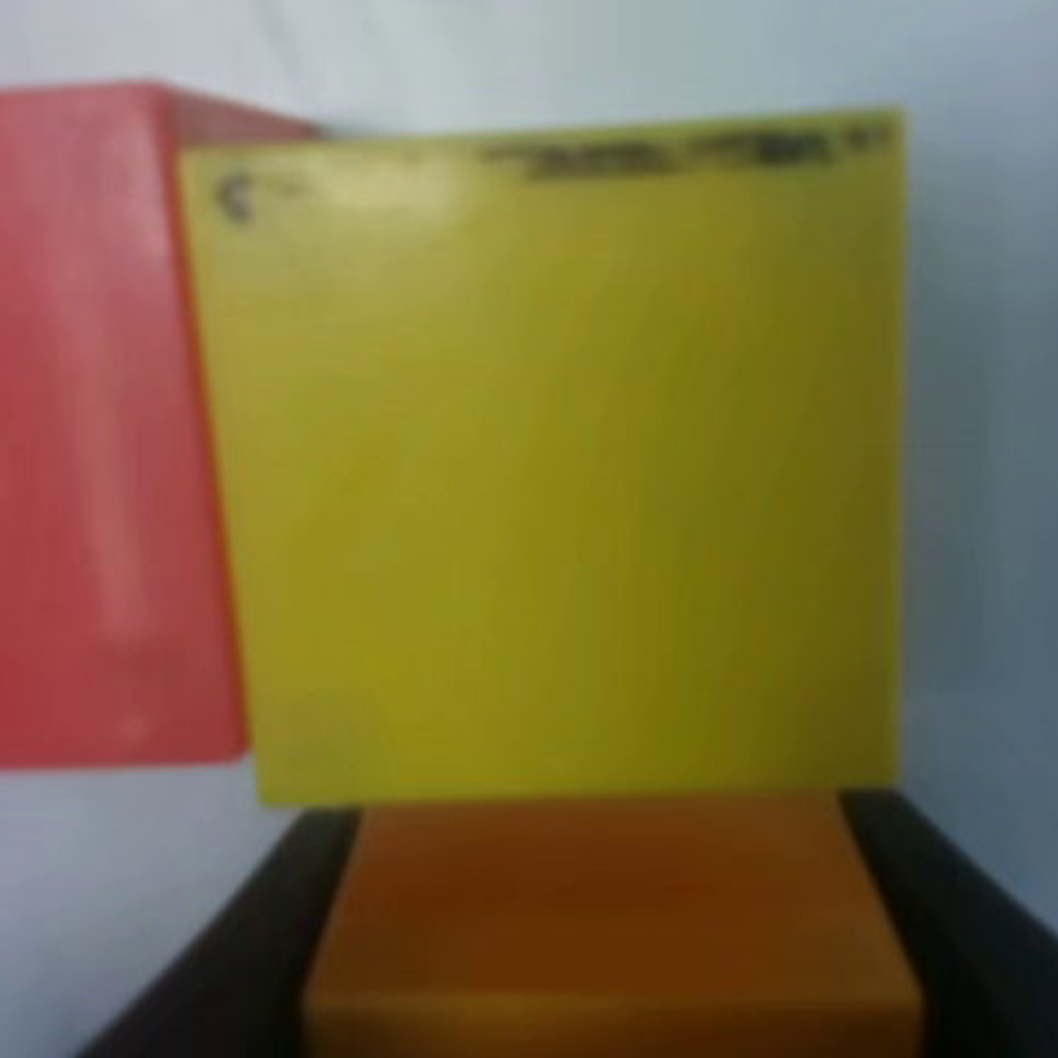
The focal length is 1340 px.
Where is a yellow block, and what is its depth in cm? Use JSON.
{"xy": [554, 391], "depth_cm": 7.1}
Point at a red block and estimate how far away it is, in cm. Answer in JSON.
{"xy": [31, 583], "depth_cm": 7.6}
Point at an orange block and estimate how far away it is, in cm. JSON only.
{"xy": [702, 926], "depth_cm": 9.1}
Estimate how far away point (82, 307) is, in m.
0.073
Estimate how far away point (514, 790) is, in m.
0.078
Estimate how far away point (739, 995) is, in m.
0.084
